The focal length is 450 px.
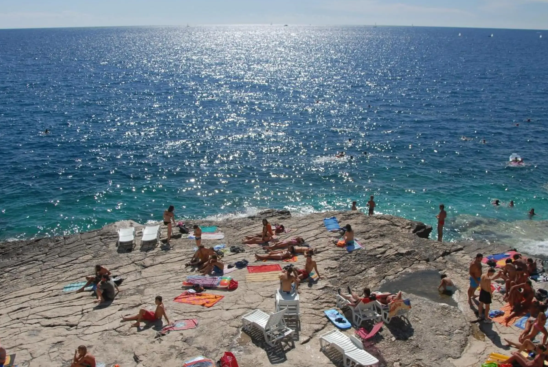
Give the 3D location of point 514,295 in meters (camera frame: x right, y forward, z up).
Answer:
(8.11, 14.96, -3.79)

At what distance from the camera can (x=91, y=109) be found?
59.3 meters

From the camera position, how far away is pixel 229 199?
32191 mm

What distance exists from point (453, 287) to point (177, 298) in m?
9.83

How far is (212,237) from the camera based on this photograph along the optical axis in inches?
858

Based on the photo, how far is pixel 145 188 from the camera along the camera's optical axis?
33.9 meters

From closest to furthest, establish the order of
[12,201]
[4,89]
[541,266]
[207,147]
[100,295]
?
[100,295] < [541,266] < [12,201] < [207,147] < [4,89]

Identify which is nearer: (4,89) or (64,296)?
(64,296)

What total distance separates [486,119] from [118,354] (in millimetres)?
53466

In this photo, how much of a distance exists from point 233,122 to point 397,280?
4097 cm

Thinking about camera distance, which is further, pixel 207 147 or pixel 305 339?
pixel 207 147

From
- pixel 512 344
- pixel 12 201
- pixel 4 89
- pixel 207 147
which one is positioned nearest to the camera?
pixel 512 344

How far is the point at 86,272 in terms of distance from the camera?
1916 centimetres

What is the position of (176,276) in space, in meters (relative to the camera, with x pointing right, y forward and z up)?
(-3.87, 17.86, -3.70)

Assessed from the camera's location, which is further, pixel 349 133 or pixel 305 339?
pixel 349 133

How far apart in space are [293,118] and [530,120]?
93.9 ft

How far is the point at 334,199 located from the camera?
31967 millimetres

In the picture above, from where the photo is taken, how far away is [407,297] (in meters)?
15.7

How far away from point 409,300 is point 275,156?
2767 centimetres

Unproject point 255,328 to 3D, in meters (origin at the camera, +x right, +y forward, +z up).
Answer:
(-0.55, 13.61, -4.39)

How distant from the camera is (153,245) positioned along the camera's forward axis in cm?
2094

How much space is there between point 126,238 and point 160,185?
1366 centimetres

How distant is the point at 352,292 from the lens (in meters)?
15.1
